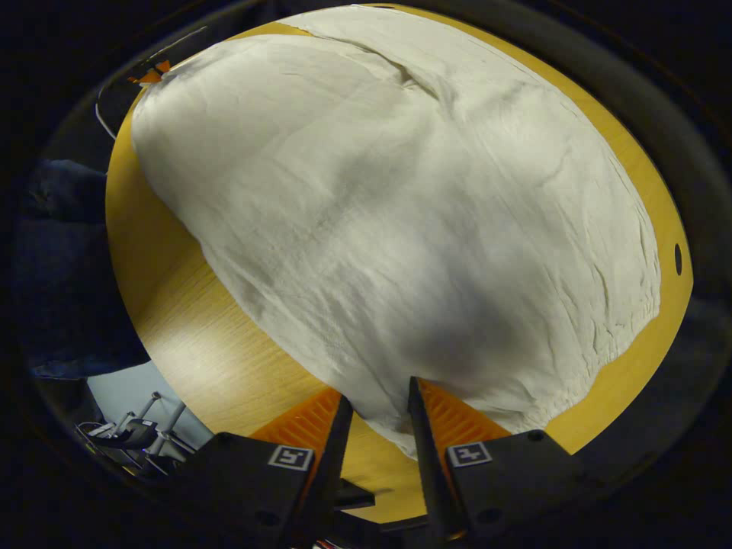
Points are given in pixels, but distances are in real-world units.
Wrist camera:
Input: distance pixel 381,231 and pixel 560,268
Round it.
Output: 5 in
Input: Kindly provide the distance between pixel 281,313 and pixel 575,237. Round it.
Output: 8 in
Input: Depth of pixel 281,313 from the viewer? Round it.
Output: 5 in
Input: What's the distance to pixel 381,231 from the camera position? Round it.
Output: 5 in
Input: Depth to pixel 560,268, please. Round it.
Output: 5 in
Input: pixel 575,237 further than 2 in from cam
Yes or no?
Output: Yes
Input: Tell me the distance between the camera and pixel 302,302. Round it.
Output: 5 in
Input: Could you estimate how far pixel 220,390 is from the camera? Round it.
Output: 5 in
